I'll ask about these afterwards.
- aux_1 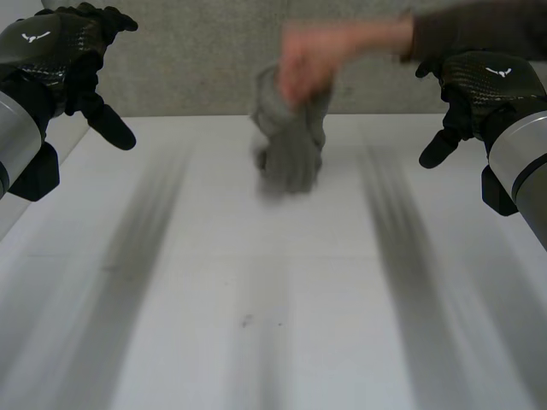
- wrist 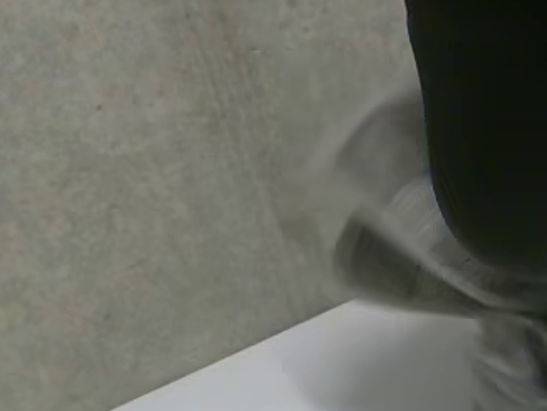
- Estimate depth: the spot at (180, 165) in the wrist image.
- 722 millimeters
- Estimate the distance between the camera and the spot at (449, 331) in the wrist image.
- 706 millimeters
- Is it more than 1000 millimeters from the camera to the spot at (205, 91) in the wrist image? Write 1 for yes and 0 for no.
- 0
